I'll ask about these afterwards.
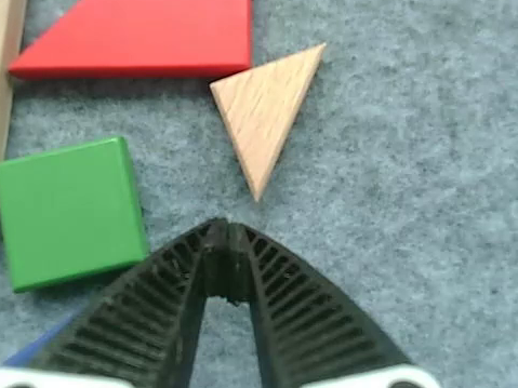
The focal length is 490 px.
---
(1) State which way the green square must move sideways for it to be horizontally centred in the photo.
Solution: right
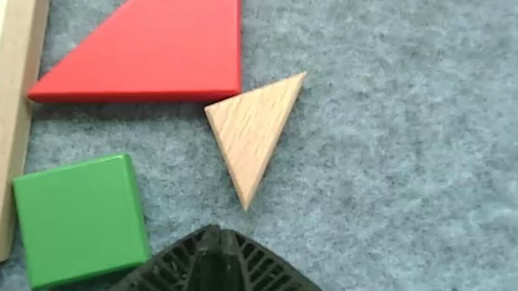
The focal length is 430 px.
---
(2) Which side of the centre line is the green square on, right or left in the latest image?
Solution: left
